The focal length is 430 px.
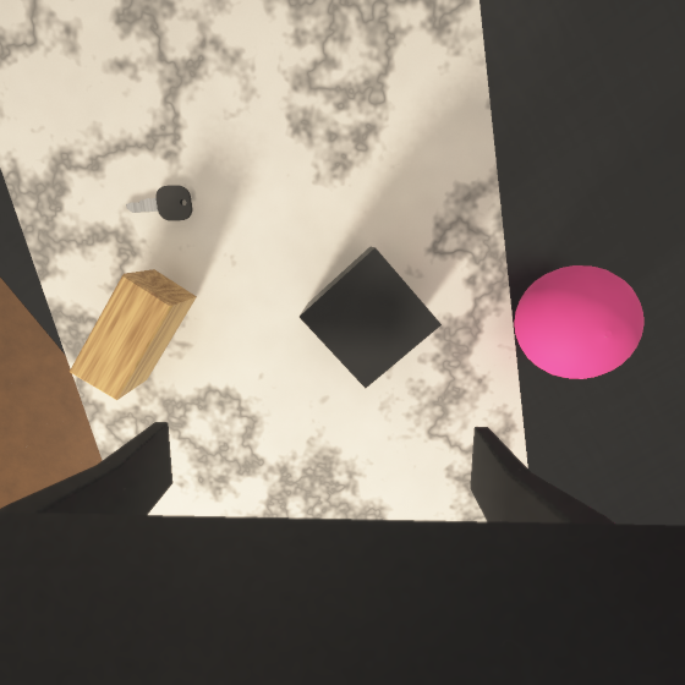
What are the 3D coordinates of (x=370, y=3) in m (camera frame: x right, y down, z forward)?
(0.016, -0.196, 0.247)

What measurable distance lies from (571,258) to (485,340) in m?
0.08

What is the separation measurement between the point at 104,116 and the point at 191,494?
26.1cm

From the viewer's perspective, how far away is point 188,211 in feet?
0.89

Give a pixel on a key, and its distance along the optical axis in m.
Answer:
(166, 203), 0.271 m

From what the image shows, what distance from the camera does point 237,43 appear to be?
0.25 metres

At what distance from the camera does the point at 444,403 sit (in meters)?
0.30

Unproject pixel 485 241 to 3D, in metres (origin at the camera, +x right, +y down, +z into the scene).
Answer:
(0.092, -0.065, 0.277)

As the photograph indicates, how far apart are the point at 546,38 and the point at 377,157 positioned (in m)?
0.12

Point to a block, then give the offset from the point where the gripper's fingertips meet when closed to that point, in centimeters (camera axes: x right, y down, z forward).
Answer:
(368, 317), offset (2.1, -5.0, 9.5)

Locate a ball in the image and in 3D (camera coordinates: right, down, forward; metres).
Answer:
(579,322), at (0.124, -0.011, 0.224)

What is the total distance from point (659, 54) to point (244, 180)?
0.847 feet

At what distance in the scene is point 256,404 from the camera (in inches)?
11.98

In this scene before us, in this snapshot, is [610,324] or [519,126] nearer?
[610,324]

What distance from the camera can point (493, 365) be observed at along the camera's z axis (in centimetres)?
29.5

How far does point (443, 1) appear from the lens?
9.71 inches

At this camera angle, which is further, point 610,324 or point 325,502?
point 325,502

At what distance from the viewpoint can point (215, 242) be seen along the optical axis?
279 millimetres

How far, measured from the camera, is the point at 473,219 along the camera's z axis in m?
0.27
